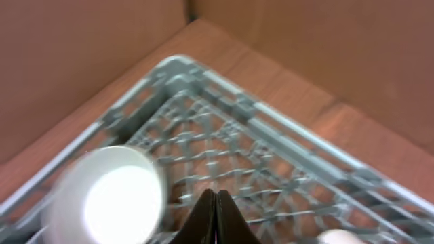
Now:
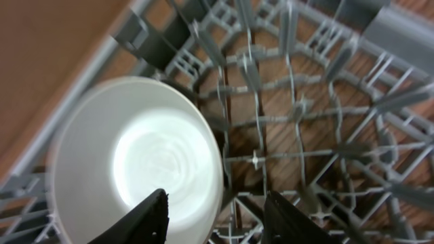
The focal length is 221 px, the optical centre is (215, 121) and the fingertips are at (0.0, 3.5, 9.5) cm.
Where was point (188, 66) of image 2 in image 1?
[141, 143]
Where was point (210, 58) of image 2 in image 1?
[157, 139]
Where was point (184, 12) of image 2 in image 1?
[142, 110]
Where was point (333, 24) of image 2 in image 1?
[231, 122]
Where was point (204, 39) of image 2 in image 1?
[154, 126]
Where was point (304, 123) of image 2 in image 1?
[219, 180]
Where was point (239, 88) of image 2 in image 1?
[179, 157]
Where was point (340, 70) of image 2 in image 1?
[237, 147]
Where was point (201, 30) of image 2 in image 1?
[153, 120]
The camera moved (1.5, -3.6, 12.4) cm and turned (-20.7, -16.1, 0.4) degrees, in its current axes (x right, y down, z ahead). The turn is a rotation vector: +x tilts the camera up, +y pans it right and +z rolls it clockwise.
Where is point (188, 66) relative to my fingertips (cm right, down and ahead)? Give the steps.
Same point in image 1: (141, 143)
Lens distortion: small
Without the rotation = (141, 143) rotated by (20.7, 16.1, -0.4) degrees = (205, 62)
Shift in x = 205 - 188 = 17 px
Pixels from centre = 205 - 215 = -10 px
Depth = (focal length * move right - pixels from centre * move ahead) / shift = (221 * 1.5 - (-10) * 12.4) / 17 = (331.5 - (-124)) / 17 = 455.5 / 17 = 26.8 cm
Right of the camera = (x - centre x) * depth / focal length = (188 - 215) * 26.8 / 221 = -3.3 cm
Down from the camera = (y - centre y) * depth / focal length = (66 - 121) * 26.8 / 221 = -6.7 cm
Offset = (right, down, depth) - fingertips = (-3.3, -6.7, 26.8) - (0.0, 3.5, 9.5) = (-3.3, -10.2, 17.3) cm
Between the fingers? no
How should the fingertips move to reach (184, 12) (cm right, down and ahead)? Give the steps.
Same point in image 1: (142, 110)
Lens distortion: small
Without the rotation = (142, 110) rotated by (20.7, 16.1, -0.4) degrees = (204, 27)
Shift in x = 204 - 184 = 20 px
Pixels from centre = 204 - 215 = -11 px
Depth = (focal length * move right - pixels from centre * move ahead) / shift = (221 * 1.5 - (-11) * 12.4) / 20 = (331.5 - (-136.4)) / 20 = 467.9 / 20 = 23.4 cm
Right of the camera = (x - centre x) * depth / focal length = (184 - 215) * 23.4 / 221 = -3.3 cm
Down from the camera = (y - centre y) * depth / focal length = (12 - 121) * 23.4 / 221 = -11.5 cm
Offset = (right, down, depth) - fingertips = (-3.3, -11.5, 23.4) - (0.0, 3.5, 9.5) = (-3.3, -15.0, 13.9) cm
Between the fingers? no
